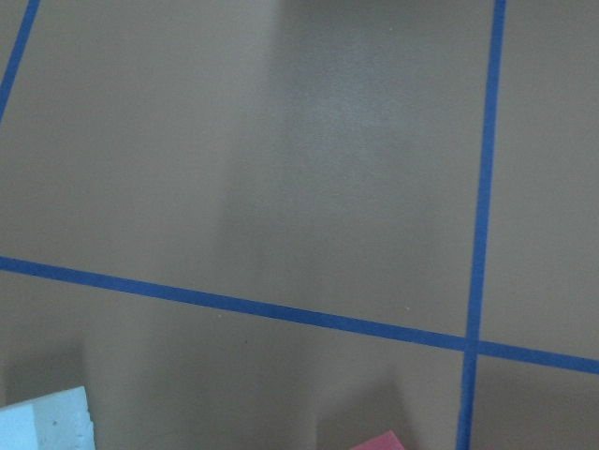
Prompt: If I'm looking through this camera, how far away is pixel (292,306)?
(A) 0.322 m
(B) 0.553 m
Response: A

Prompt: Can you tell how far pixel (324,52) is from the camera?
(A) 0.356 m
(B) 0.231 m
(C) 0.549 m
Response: A

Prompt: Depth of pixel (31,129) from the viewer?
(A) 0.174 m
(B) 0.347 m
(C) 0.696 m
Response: B

